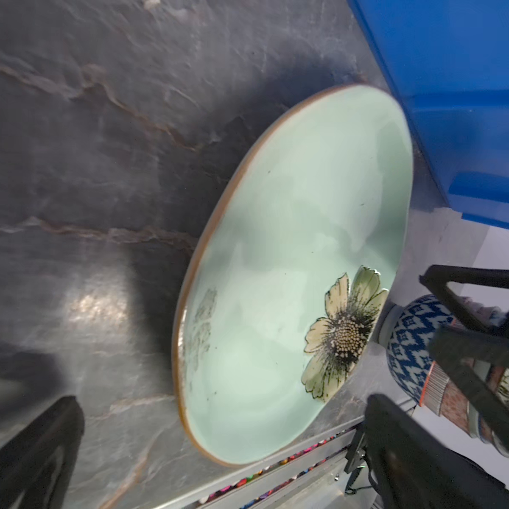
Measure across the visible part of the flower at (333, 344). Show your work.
True span ≈ 9.4 cm
Edges: (310, 392), (370, 269)
Span in the image = √((370 − 310)² + (392 − 269)²) = 137 px
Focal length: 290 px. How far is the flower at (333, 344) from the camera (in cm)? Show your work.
Distance = focal length × true span / span in the image = 290 × 9.4 / 137 = 19.9 cm
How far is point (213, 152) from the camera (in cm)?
11.5
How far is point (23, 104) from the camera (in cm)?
7.4
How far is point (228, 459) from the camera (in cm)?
13.7
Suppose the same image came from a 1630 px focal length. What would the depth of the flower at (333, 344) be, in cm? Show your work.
Distance = focal length × true span / span in the image = 1630 × 9.4 / 137 = 111.8 cm
